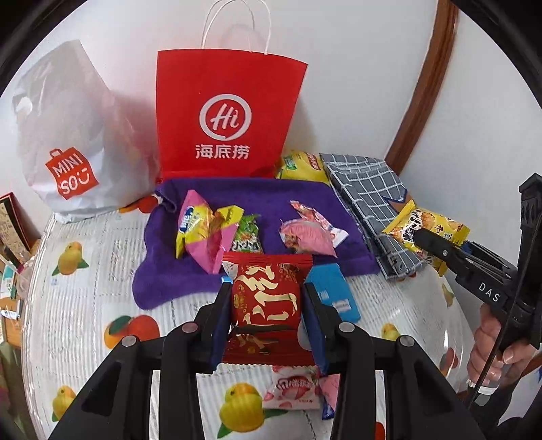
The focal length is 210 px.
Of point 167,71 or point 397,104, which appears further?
point 397,104

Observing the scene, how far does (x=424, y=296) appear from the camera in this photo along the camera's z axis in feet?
1.075

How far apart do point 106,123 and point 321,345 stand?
13.82 inches

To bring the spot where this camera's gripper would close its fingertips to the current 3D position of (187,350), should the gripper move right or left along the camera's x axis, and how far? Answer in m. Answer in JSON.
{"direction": "left", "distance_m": 0.028}

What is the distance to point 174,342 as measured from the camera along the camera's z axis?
64 millimetres

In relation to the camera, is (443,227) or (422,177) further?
(422,177)

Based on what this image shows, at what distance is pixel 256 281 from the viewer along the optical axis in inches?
4.19

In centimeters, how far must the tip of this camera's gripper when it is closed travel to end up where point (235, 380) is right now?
15.3

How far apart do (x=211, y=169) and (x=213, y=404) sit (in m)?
0.366

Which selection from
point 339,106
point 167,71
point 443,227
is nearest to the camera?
point 443,227

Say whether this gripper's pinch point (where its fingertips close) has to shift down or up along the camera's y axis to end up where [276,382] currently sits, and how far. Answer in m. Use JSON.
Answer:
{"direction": "down", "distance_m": 0.129}

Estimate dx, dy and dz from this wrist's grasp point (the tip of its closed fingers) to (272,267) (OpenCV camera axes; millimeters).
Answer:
(3, -17, -16)

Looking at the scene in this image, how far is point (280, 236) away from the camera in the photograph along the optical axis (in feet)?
1.072

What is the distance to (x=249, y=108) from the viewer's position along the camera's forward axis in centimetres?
28.8

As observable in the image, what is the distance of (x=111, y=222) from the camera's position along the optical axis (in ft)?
0.964

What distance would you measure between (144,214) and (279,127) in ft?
0.928

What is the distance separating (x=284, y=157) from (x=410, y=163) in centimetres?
46.9

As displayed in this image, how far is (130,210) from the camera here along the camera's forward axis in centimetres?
32.4

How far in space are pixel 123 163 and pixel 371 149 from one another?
670 millimetres

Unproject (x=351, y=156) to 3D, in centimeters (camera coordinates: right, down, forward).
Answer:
(22.6, -20.9, 49.6)

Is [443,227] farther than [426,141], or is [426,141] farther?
[426,141]

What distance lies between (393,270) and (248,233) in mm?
268

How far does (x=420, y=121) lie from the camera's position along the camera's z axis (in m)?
0.454

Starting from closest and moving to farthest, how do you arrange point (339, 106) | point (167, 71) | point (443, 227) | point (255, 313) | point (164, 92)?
point (255, 313), point (443, 227), point (167, 71), point (164, 92), point (339, 106)

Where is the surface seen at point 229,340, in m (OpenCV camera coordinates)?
(-0.020, 0.055, 0.097)

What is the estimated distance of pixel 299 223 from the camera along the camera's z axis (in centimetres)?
32.2

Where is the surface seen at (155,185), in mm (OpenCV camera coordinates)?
(-221, -98, 367)
